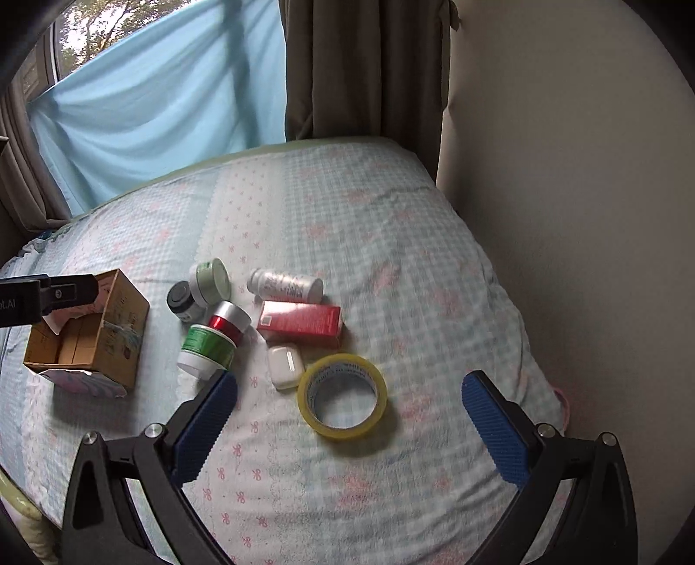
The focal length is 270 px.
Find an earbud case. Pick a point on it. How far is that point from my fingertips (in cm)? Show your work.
Where the fingertips would meet: at (350, 371), depth ≈ 12.9 cm
Earbud case: at (284, 365), depth ≈ 31.0 cm
Ahead = object depth - fingertip depth = 31.0 - 12.9 = 18.1 cm
Right of the fingertips ≈ -7.9 cm
Down from the fingertips ≈ 4.6 cm
Distance = sqrt(ahead^2 + right^2 + down^2) = sqrt(18.1^2 + (-7.9)^2 + 4.6^2) = 20.3 cm
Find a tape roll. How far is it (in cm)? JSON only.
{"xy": [341, 395], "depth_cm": 30.0}
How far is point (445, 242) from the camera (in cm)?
43.7
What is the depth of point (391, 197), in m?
0.51
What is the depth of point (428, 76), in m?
0.53
